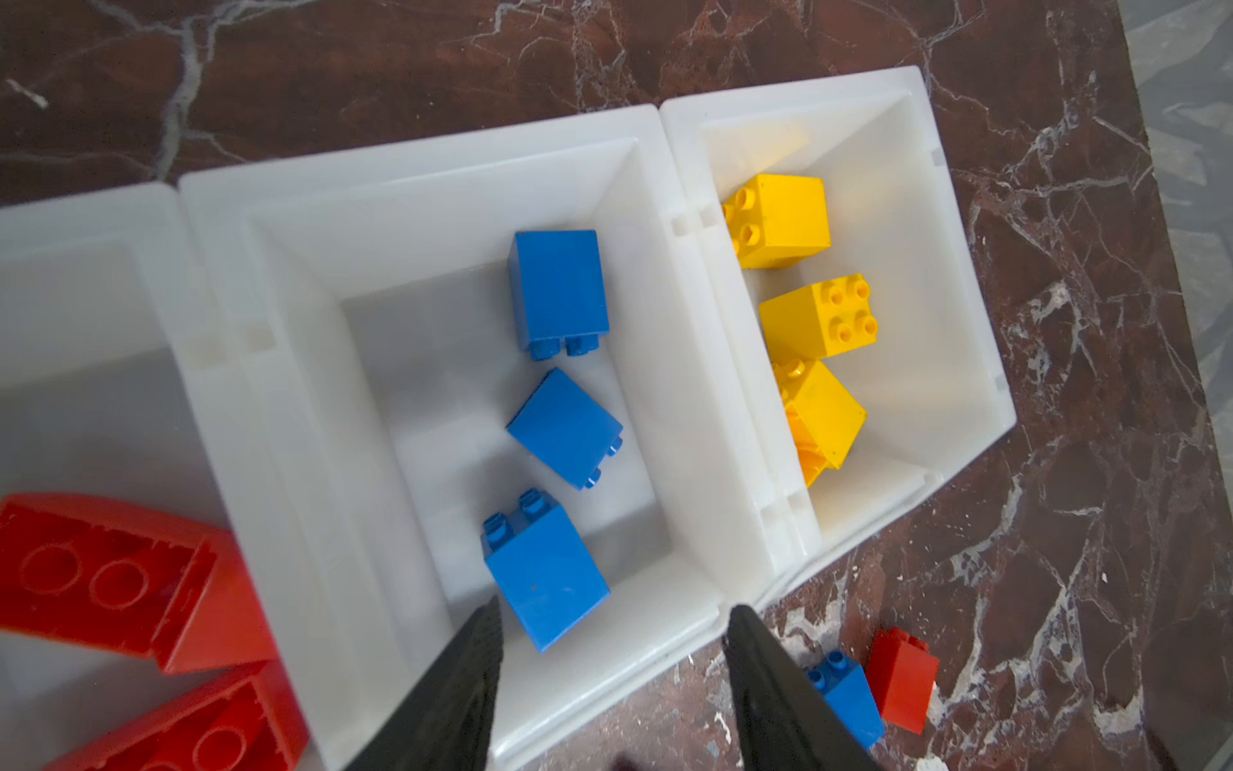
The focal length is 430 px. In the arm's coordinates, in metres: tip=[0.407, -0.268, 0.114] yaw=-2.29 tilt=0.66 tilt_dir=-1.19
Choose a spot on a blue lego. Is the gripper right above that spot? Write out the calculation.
Blue lego: at (537, 555)
Spot straight below the gripper: (553, 553)
Gap right in the picture ≈ -0.006 m
Gap up in the picture ≈ 0.000 m
Picture right, in the arm's axes = (cos(yaw), sin(yaw)) = (cos(-2.29), sin(-2.29)) = (-0.659, -0.752)
Picture up, in the arm's axes = (-sin(yaw), cos(yaw)) = (0.752, -0.659)
Move = gap right × picture right + gap up × picture up = -0.006 × (-0.659, -0.752) + 0.000 × (0.752, -0.659) = (0.004, 0.005) m
Goal = tip + move = (0.407, -0.268) + (0.004, 0.005) = (0.411, -0.263) m
Length of the move = √(0.004² + 0.005²) = 0.006 m
Lined up (within 0.02 m)? 0.006 < 0.02, so yes
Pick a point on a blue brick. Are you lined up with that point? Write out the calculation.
Blue brick: at (562, 426)
Spot straight below the gripper: (553, 553)
Gap right in the picture ≈ 0.006 m
Gap up in the picture ≈ 0.043 m
Picture right, in the arm's axes = (cos(yaw), sin(yaw)) = (cos(-2.29), sin(-2.29)) = (-0.659, -0.752)
Picture up, in the arm's axes = (-sin(yaw), cos(yaw)) = (0.752, -0.659)
Move = gap right × picture right + gap up × picture up = 0.006 × (-0.659, -0.752) + 0.043 × (0.752, -0.659) = (0.028, -0.033) m
Goal = tip + move = (0.407, -0.268) + (0.028, -0.033) = (0.435, -0.301) m
Length of the move = √(0.028² + (-0.033)²) = 0.043 m
Lined up (within 0.02 m)? 0.043 ≥ 0.02, so no
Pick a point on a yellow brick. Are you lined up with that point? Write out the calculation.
Yellow brick: at (777, 210)
Spot straight below the gripper: (553, 553)
Gap right in the picture ≈ 0.101 m
Gap up in the picture ≈ 0.135 m
Picture right, in the arm's axes = (cos(yaw), sin(yaw)) = (cos(-2.29), sin(-2.29)) = (-0.659, -0.752)
Picture up, in the arm's axes = (-sin(yaw), cos(yaw)) = (0.752, -0.659)
Move = gap right × picture right + gap up × picture up = 0.101 × (-0.659, -0.752) + 0.135 × (0.752, -0.659) = (0.035, -0.165) m
Goal = tip + move = (0.407, -0.268) + (0.035, -0.165) = (0.442, -0.433) m
Length of the move = √(0.035² + (-0.165)²) = 0.169 m
Lined up (within 0.02 m)? 0.169 ≥ 0.02, so no
